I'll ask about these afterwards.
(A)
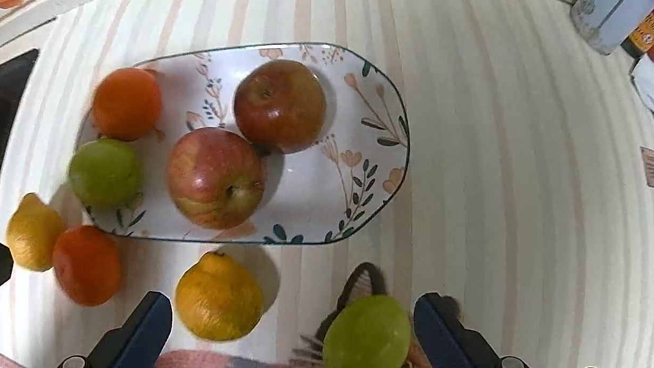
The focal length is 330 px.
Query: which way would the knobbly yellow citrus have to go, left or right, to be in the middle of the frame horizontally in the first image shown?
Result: Right
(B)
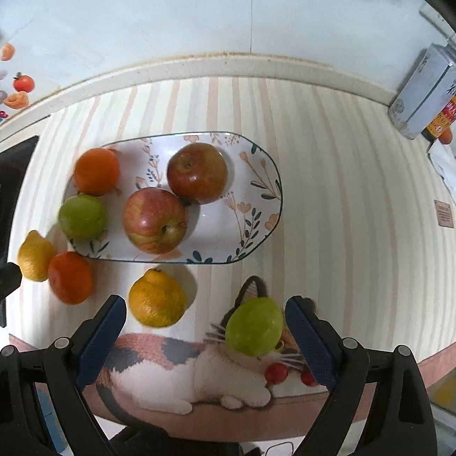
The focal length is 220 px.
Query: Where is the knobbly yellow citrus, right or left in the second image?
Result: Left
